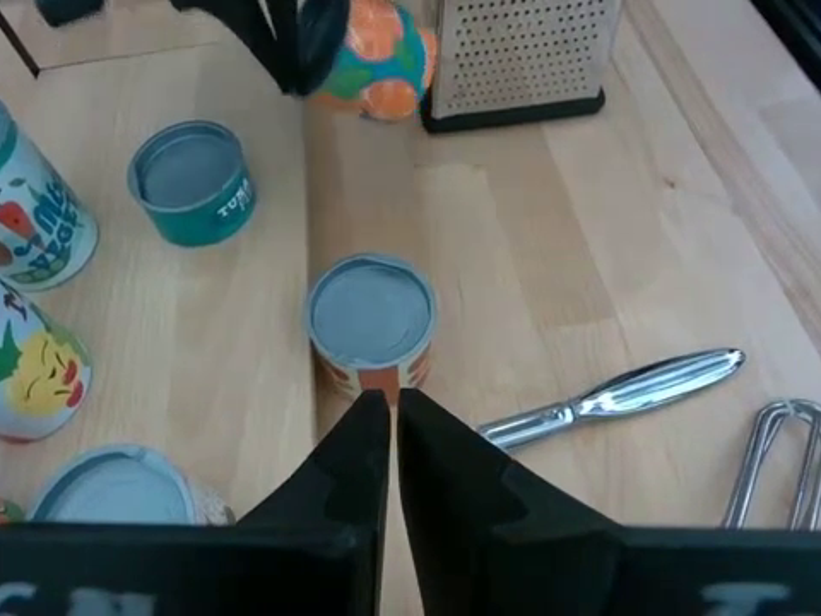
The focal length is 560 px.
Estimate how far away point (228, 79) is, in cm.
37.7
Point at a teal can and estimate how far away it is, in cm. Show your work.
Position in the image: (189, 180)
Opposite edges: (166, 128), (221, 240)
Size in the image = √((221 − 166)² + (240 − 128)²) = 125 px
Physical size ≈ 7.2 cm
Distance = focal length × physical size / size in the image = 560 × 7.2 / 125 = 32.3 cm
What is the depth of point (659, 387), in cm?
28.7
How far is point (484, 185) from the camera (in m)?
0.369
